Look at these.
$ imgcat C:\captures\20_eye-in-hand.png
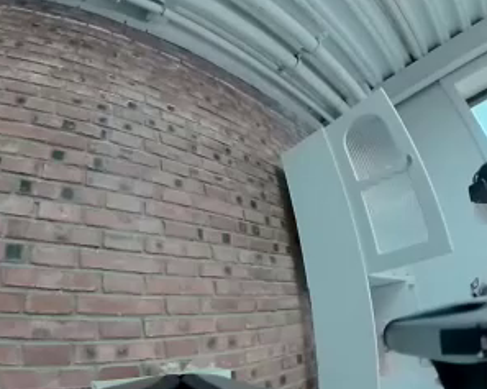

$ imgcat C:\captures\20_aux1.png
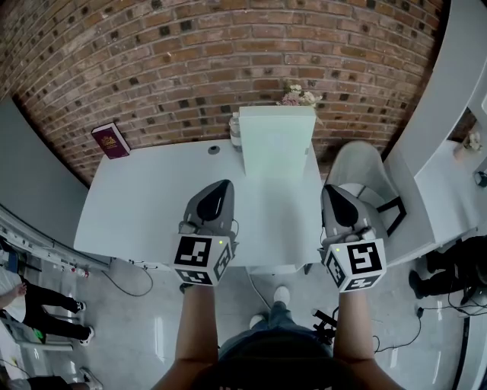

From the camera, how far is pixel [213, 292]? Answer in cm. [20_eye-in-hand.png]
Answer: 72.5
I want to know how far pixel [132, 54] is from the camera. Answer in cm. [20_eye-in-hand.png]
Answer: 99.2
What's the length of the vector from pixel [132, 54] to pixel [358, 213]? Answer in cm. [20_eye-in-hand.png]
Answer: 113.3
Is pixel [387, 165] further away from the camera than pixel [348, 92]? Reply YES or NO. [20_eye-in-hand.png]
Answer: NO
